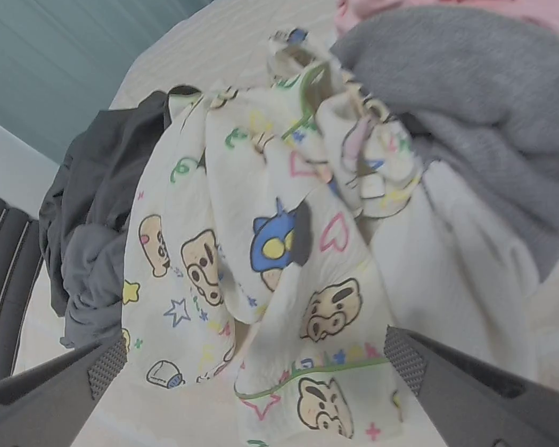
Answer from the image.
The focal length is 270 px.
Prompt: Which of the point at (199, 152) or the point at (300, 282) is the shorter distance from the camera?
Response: the point at (300, 282)

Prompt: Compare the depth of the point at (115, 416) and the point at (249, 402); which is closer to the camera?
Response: the point at (249, 402)

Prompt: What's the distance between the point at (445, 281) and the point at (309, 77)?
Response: 13.3cm

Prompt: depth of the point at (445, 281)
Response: 13.7cm

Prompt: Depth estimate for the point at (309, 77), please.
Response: 14.2cm

